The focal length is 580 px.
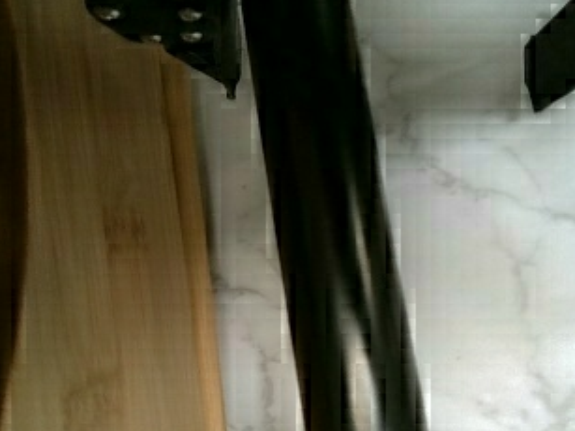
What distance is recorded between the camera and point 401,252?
0.191 metres

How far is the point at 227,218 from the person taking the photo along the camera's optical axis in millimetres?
201

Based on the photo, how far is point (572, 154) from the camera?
185 mm

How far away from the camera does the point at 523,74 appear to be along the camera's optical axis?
189mm

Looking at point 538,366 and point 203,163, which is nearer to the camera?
point 538,366

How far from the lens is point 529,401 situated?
0.593ft

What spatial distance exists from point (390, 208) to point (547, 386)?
0.235ft

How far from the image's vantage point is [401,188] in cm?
19.2

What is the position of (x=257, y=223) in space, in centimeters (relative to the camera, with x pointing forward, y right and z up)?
(19.9, -1.0, -0.3)

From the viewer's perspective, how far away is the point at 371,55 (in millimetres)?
198

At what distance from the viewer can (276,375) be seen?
0.635ft

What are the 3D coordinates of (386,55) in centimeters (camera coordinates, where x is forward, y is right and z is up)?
(19.7, 3.4, 5.4)

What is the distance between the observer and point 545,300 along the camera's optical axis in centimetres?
18.2

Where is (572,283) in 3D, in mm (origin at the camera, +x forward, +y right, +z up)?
(181, 87, -21)

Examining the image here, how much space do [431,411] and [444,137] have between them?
8.8 cm

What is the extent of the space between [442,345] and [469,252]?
31 mm

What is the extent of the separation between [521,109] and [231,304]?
11.5 centimetres

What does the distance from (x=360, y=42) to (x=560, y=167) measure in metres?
0.077

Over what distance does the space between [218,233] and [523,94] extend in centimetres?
11.0
